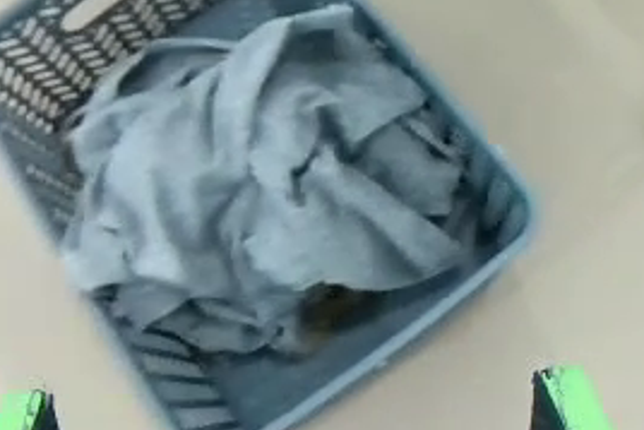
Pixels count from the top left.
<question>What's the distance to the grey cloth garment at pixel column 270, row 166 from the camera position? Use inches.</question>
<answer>That's 16.0 in.</answer>
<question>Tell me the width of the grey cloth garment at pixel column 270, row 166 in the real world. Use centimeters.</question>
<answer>It measures about 21.0 cm.</answer>
